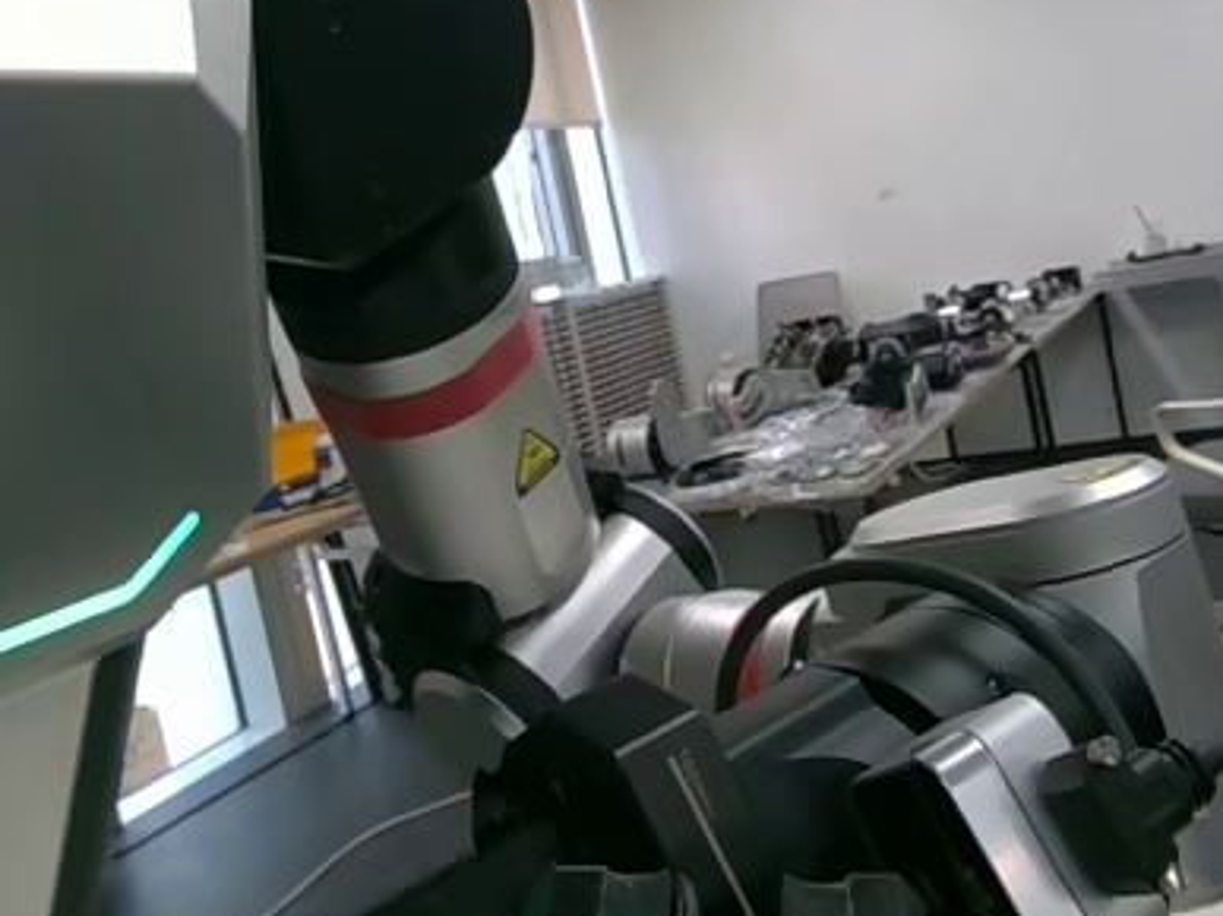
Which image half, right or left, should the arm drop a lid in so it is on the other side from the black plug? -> left
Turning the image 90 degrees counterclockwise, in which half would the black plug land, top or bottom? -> top
